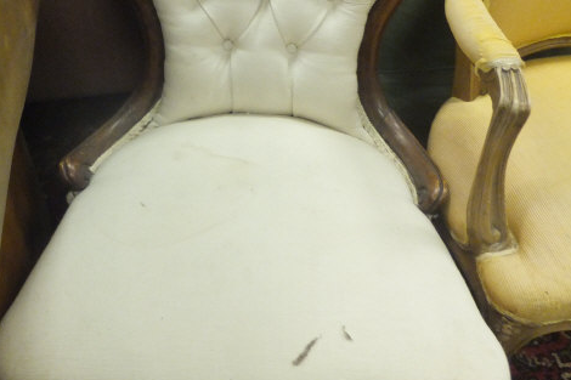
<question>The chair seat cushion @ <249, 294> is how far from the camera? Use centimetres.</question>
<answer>The chair seat cushion @ <249, 294> sits about 84.7cm away.</answer>
